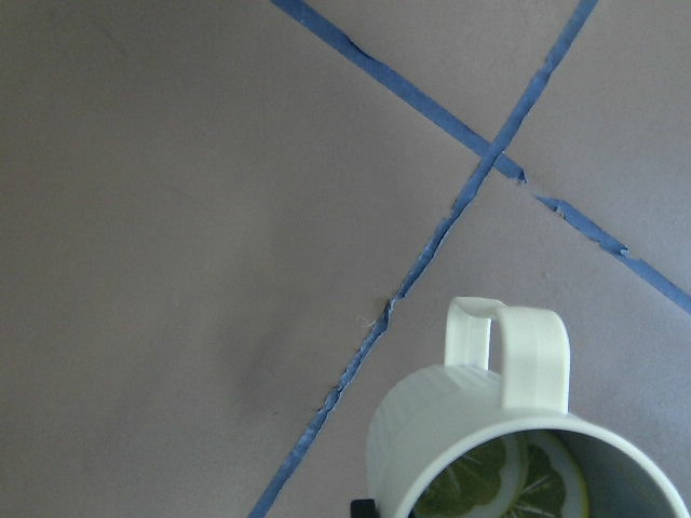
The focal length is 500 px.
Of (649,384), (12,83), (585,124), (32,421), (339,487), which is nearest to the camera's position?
(12,83)

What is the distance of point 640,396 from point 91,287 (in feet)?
1.26

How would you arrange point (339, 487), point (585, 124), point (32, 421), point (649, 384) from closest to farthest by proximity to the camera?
point (32, 421)
point (585, 124)
point (339, 487)
point (649, 384)

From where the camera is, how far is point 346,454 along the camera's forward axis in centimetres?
32.9

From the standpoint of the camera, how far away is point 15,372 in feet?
0.90

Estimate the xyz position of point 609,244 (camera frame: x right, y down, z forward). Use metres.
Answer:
(0.177, -0.012, 0.337)

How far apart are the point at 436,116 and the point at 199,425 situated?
0.759ft

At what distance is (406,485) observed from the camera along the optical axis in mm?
146

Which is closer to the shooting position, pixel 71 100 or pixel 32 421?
pixel 71 100

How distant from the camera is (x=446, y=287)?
31.8 cm

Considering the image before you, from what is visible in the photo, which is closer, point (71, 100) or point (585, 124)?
point (71, 100)

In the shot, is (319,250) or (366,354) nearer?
(319,250)

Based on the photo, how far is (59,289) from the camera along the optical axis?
268 millimetres

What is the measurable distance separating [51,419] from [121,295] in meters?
0.08

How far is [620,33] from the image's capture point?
30.4cm

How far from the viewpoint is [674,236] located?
0.35m

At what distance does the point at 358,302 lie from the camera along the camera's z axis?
1.008ft

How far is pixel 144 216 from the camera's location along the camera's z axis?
10.60 inches

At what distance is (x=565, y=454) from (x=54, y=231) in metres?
0.26

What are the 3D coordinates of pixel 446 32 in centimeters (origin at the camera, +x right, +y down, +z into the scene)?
(5.6, -12.8, 28.1)

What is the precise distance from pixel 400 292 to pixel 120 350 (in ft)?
0.54

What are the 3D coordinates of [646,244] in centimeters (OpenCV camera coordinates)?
(20.6, -1.2, 34.4)
